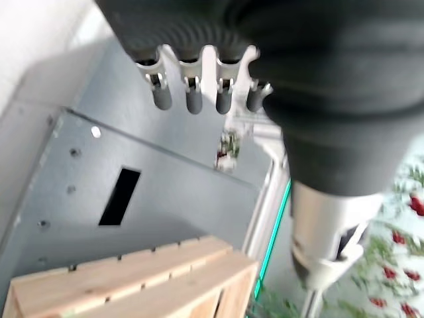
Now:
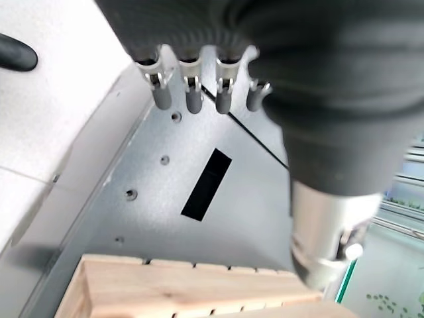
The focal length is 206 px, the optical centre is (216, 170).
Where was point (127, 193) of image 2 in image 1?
[40, 224]
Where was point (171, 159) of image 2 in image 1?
[78, 187]
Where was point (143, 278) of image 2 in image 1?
[68, 284]
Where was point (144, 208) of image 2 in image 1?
[59, 231]
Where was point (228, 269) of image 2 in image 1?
[153, 251]
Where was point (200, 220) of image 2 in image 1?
[119, 224]
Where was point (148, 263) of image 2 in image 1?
[74, 269]
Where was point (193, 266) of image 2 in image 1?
[118, 259]
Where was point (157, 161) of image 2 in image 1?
[63, 192]
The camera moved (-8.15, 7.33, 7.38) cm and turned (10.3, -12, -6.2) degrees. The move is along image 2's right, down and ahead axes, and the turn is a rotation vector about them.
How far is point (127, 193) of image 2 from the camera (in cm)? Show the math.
Match in image 1: (40, 224)
Lens distortion: small
Without the rotation = (40, 224) rotated by (-10.3, 12, 6.2) degrees = (91, 239)
Parallax in y = 239 − 193 = 46 px
Pixels from centre = 239 − 170 = 69 px
Depth = (focal length × move down − pixels from centre × move ahead) / parallax = (206 × 7.33 − 69 × 7.38) / 46 = (1509.98 − 509.22) / 46 = 1000.76 / 46 = 21.8 cm
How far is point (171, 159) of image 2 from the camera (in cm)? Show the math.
Match in image 1: (78, 187)
Lens distortion: small
Without the rotation = (78, 187) rotated by (-10.3, 12, 6.2) degrees = (128, 210)
Parallax in y = 210 − 159 = 51 px
Pixels from centre = 210 − 170 = 40 px
Depth = (focal length × move down − pixels from centre × move ahead) / parallax = (206 × 7.33 − 40 × 7.38) / 51 = (1509.98 − 295.2) / 51 = 1214.78 / 51 = 23.8 cm
